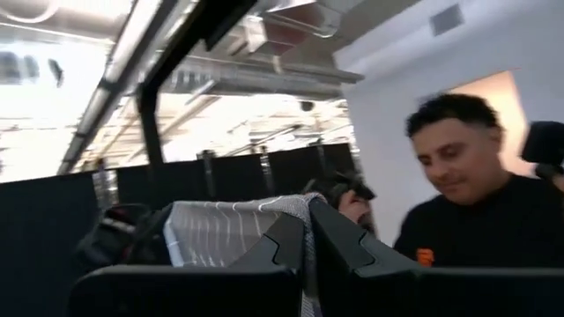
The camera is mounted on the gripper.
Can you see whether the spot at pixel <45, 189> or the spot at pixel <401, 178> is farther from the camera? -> The spot at pixel <401, 178>
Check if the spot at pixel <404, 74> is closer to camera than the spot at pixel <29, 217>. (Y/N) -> N
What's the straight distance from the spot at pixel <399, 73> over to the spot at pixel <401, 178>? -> 1.31 meters
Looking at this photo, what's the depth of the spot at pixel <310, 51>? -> 3.59 meters
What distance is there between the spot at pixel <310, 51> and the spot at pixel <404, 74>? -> 1.19 meters
